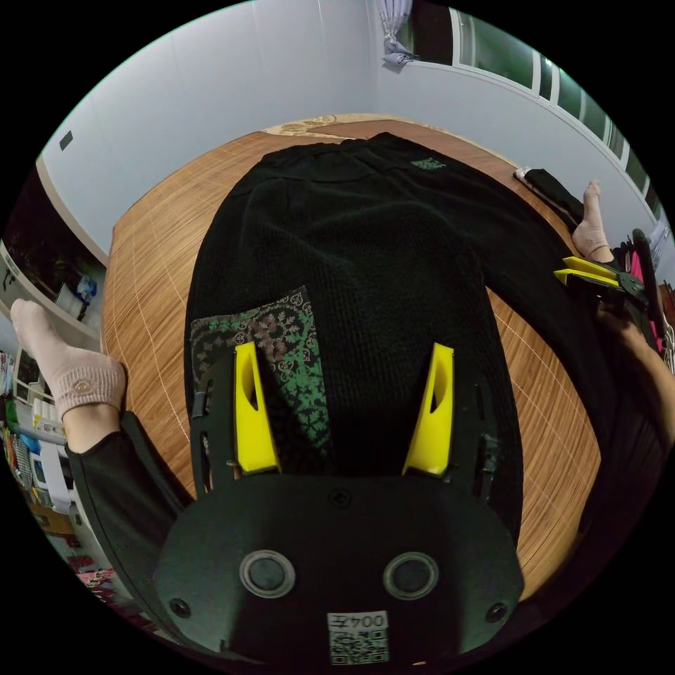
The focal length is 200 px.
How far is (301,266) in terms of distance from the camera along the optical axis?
0.794ft

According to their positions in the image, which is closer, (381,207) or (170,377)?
(170,377)

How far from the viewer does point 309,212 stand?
0.937ft

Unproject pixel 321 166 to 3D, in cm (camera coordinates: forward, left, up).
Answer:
(35.7, 4.7, 41.7)

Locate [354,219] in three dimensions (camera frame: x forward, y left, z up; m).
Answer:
(0.273, -0.019, 0.190)

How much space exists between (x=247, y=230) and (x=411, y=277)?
0.854 feet

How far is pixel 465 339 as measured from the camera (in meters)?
0.211

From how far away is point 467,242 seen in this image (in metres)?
0.261

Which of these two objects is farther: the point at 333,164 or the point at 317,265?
the point at 333,164

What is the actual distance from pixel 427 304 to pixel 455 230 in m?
0.167

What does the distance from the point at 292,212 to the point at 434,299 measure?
0.861 ft

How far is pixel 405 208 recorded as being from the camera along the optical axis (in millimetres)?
274

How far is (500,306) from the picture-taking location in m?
0.240

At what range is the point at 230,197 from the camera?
32.7 cm

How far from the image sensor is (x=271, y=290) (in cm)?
23.2

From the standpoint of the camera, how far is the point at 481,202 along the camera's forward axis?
1.031ft

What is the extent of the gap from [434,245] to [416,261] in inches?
1.83

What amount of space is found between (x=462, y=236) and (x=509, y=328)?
16.3 centimetres

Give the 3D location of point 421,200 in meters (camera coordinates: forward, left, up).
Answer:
(0.303, -0.152, 0.272)

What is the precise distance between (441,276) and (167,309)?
16.63 inches
